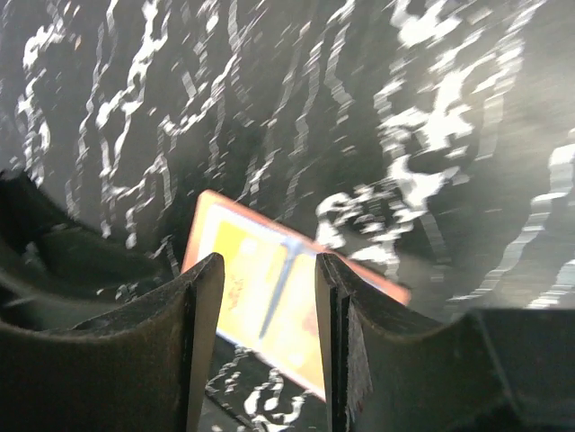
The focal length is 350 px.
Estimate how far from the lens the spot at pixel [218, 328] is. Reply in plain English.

In this image, the depth of the spot at pixel [218, 328] is roughly 10.6 inches.

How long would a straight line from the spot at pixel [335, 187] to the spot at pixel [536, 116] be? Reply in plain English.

The estimated distance from the spot at pixel [536, 116] to the spot at pixel [335, 187] is 4.3 inches.

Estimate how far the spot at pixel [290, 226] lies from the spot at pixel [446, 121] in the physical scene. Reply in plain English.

The actual distance between the spot at pixel [446, 121] and the spot at pixel [290, 226] is close to 4.5 inches.

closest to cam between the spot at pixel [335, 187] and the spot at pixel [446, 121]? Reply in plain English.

Comparing the spot at pixel [335, 187] with the spot at pixel [446, 121], the nearer to the camera is the spot at pixel [446, 121].

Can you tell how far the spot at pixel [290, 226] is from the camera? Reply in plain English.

Measured from the camera, the spot at pixel [290, 226] is 9.5 inches away.

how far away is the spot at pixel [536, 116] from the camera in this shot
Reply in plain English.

The picture puts the spot at pixel [536, 116] at a depth of 6.7 inches.

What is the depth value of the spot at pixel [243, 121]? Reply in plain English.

The picture puts the spot at pixel [243, 121] at a depth of 9.5 inches.

